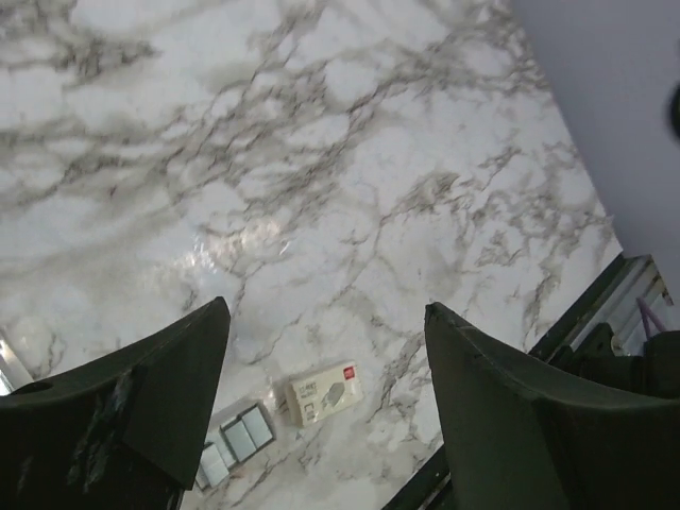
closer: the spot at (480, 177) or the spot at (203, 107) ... The spot at (203, 107)
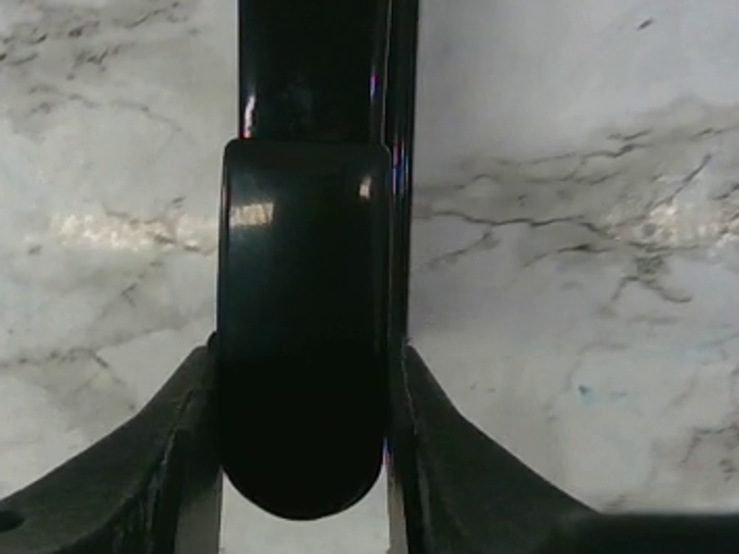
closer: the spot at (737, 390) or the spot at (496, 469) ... The spot at (496, 469)
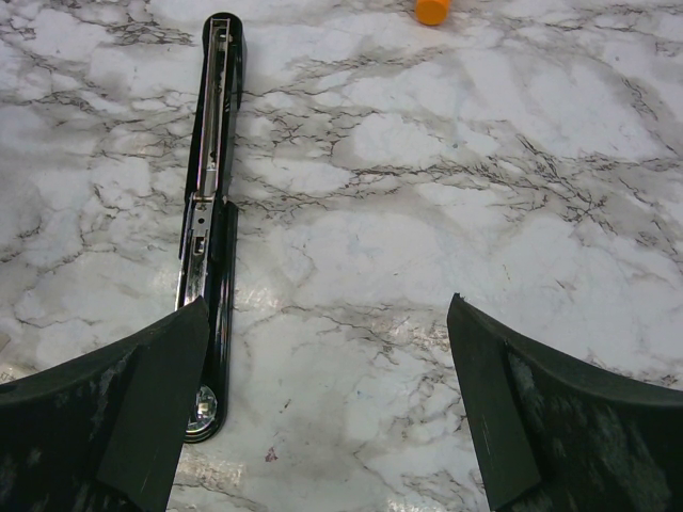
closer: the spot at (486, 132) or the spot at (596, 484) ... The spot at (596, 484)
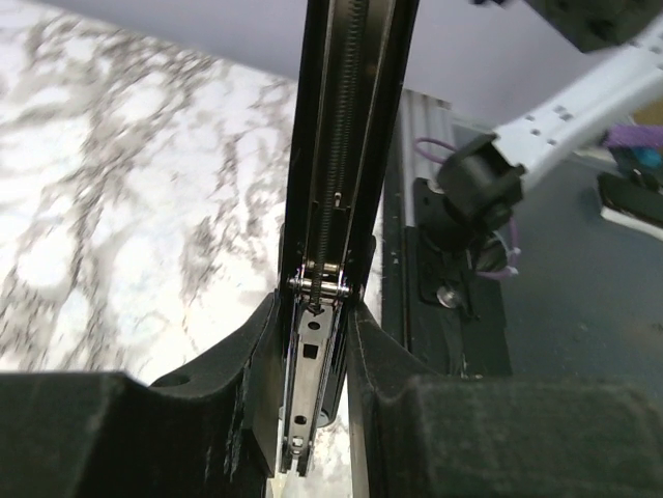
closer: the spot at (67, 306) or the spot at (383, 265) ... The spot at (67, 306)
